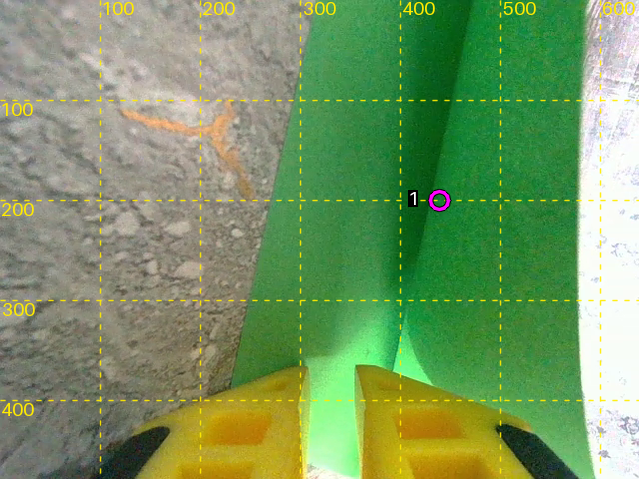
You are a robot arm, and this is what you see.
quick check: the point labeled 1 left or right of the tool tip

Right.

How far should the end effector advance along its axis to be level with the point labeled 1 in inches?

About 0.9 inches.

